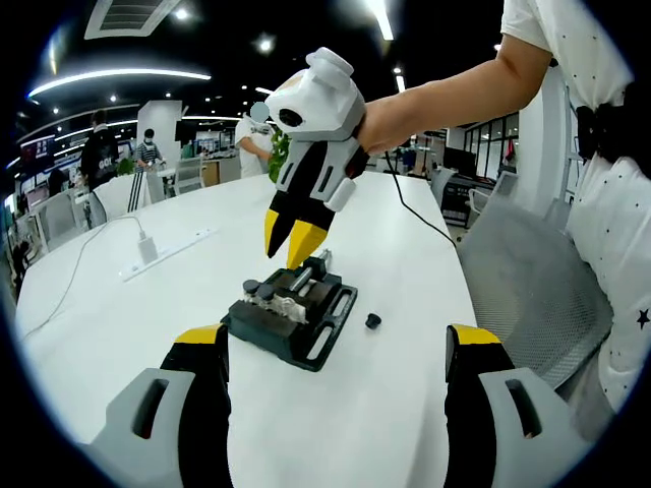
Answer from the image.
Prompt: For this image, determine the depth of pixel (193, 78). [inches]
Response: 122.3in

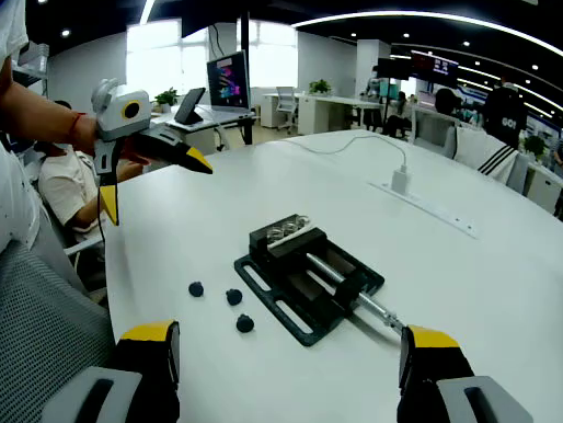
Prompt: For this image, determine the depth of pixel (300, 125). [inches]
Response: 150.4in

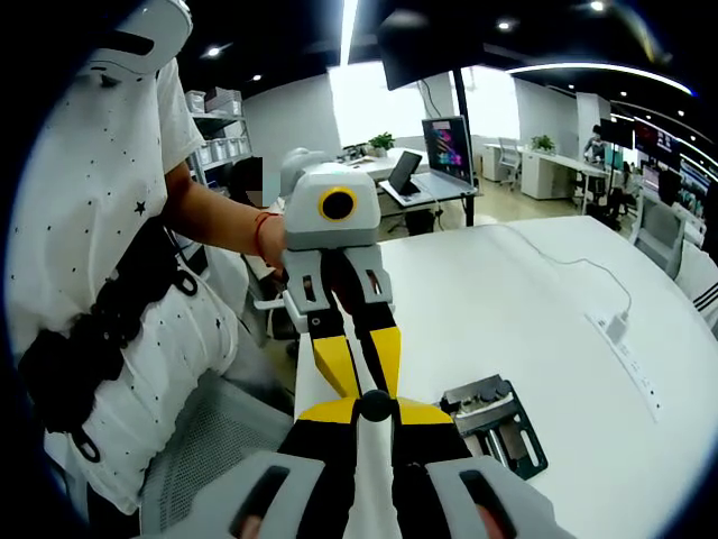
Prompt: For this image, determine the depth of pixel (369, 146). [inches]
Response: 106.8in

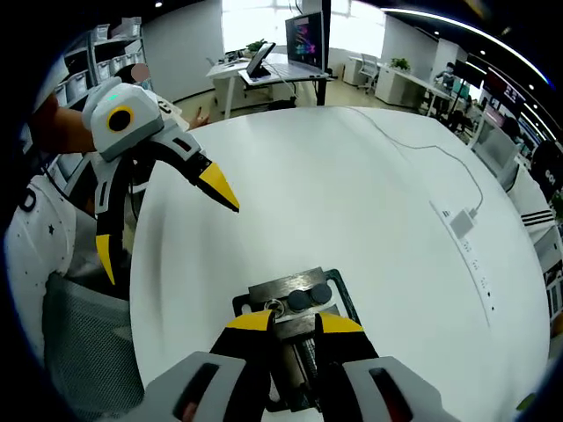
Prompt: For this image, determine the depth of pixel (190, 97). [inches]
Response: 115.5in

